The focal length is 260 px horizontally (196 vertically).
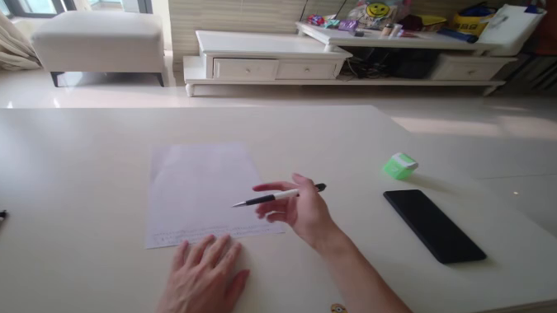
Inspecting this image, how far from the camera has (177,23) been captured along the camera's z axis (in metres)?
1.605

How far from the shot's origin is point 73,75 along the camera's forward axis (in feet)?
5.072

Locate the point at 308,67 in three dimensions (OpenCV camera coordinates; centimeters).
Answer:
(16.5, -72.3, 166.8)

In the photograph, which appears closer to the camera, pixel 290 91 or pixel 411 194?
pixel 411 194

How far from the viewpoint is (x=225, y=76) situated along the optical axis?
1.501 m

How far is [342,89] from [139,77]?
1389 mm

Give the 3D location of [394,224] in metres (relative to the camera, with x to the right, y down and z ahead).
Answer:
(0.184, 0.149, 0.466)

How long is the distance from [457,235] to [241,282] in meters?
0.366

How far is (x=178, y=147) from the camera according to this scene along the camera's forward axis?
21.42 inches

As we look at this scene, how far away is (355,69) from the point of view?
6.304 ft

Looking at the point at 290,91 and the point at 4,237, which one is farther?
the point at 290,91

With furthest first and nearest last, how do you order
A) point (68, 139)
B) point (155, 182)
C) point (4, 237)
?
point (68, 139) > point (4, 237) > point (155, 182)

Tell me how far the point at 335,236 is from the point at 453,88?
7.915 feet

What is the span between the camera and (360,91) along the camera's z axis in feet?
6.511

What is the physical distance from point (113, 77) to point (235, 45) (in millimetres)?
858

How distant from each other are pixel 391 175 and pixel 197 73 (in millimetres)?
1380

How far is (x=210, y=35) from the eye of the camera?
5.336 ft

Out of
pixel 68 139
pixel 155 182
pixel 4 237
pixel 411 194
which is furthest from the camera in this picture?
pixel 68 139

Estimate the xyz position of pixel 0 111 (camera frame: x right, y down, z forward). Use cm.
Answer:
(-192.0, -41.4, 150.6)

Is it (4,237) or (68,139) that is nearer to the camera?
(4,237)

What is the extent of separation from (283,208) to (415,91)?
7.008 ft

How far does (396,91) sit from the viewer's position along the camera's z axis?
2.056m

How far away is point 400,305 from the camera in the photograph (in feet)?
0.930
